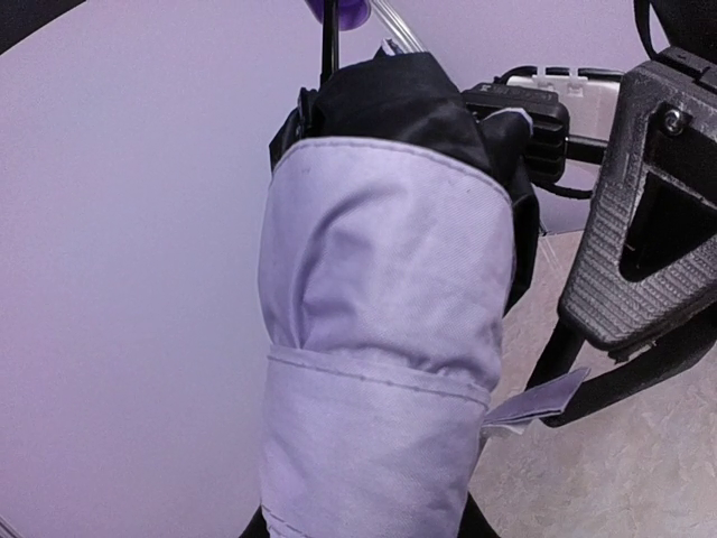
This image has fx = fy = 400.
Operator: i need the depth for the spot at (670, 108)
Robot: 0.07 m
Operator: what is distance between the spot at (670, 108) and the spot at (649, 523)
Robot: 0.35 m
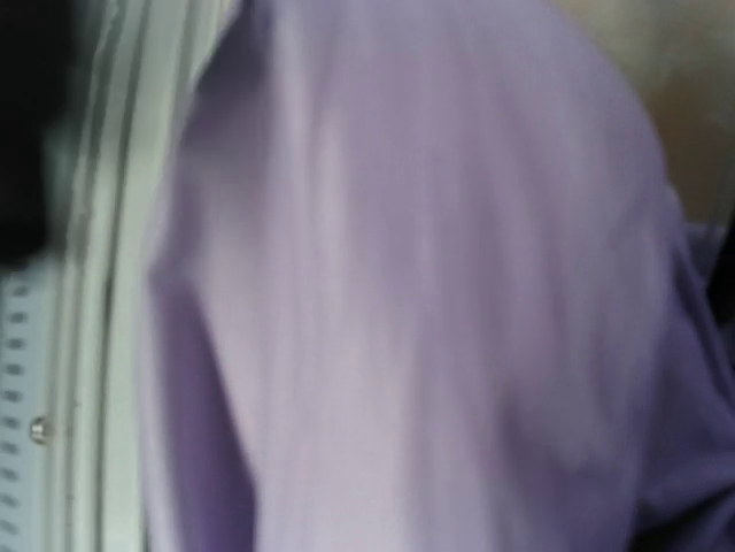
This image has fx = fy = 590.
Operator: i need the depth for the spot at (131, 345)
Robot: 0.17 m
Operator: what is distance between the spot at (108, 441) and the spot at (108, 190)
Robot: 0.08 m
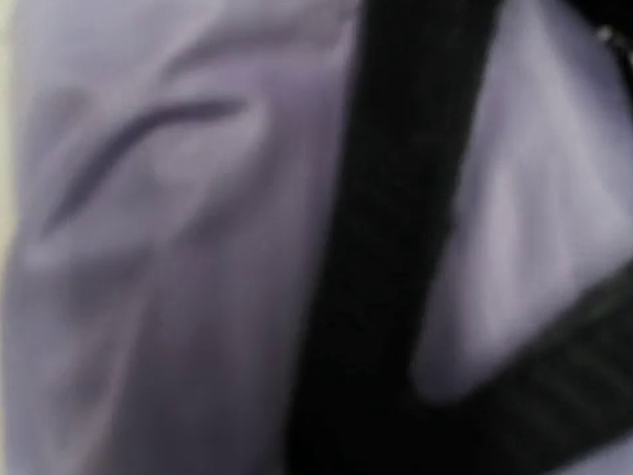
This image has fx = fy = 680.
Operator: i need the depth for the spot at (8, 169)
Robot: 0.09 m
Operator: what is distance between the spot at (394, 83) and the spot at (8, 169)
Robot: 0.06 m
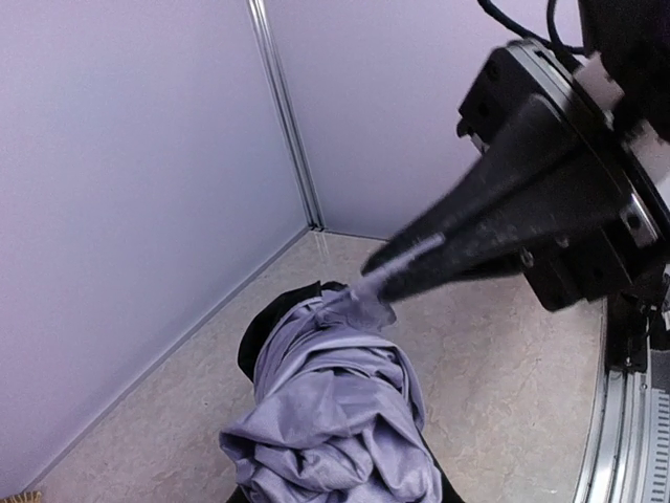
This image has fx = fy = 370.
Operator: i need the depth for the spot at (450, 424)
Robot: 0.43 m
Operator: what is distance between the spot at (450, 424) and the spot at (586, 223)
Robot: 0.42 m
